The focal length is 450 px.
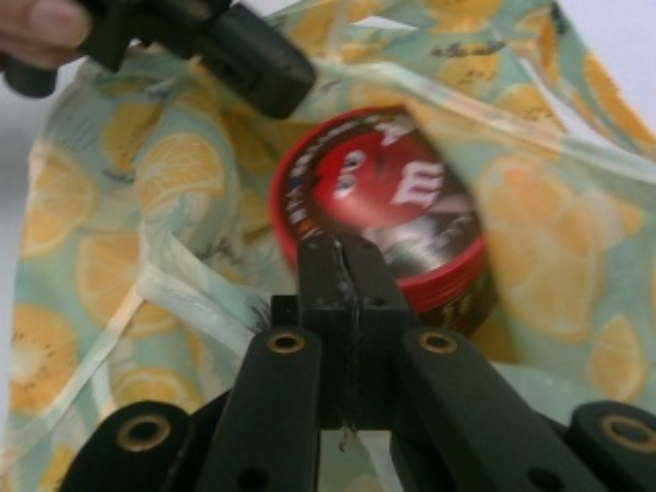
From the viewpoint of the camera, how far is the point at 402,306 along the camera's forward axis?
7.6cm

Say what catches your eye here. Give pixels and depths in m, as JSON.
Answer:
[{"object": "lid", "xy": [376, 195], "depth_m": 0.120}]

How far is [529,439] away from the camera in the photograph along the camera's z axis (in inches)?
2.05

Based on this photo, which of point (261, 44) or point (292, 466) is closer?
point (292, 466)

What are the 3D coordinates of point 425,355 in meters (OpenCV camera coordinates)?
(0.014, 0.016, 0.068)

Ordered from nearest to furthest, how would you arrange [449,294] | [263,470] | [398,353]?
1. [263,470]
2. [398,353]
3. [449,294]

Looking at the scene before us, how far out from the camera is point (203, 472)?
4.7 centimetres

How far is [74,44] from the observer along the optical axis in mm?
159

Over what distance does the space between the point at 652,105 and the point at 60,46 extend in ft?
0.869

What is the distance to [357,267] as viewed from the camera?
87 millimetres

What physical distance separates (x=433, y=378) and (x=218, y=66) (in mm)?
141

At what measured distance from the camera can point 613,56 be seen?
0.238 m

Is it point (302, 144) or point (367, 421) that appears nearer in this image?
point (367, 421)

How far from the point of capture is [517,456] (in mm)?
49

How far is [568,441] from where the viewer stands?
5.9 cm

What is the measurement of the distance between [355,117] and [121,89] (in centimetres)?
12.2

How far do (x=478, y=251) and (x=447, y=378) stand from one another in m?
0.056

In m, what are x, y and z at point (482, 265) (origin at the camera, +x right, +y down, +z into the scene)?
(0.041, 0.005, 0.122)
